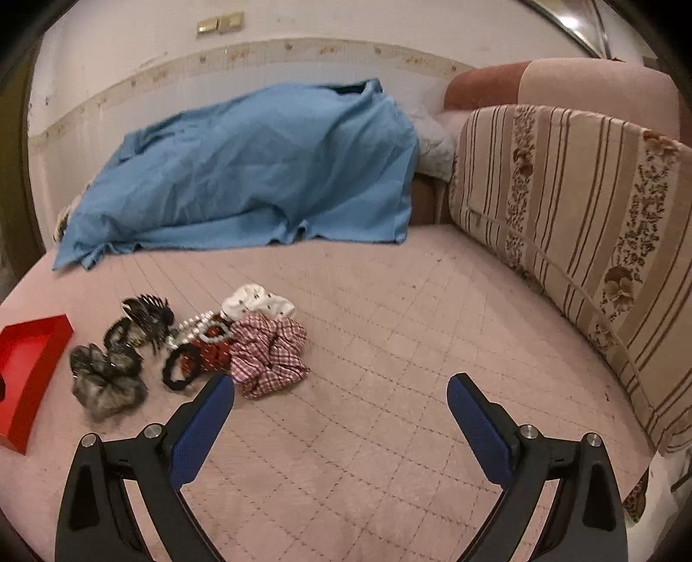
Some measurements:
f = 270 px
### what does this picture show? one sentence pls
A two-fingered gripper is over a quilted pink surface with a pile of hair accessories on it.

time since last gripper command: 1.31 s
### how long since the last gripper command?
It's been 1.31 s since the last gripper command.

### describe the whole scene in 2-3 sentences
Scrunchies, a claw clip and other hair accessories are heaped on a quilted pink surface, with part of a red tray at the left edge. A blue cloth is draped over something at the back, and a striped floral cushion leans on the right. Two gripper fingers reach in from the bottom, open and empty.

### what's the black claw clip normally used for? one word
Hair

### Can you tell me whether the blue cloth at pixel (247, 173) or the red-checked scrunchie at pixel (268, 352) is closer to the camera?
red-checked scrunchie

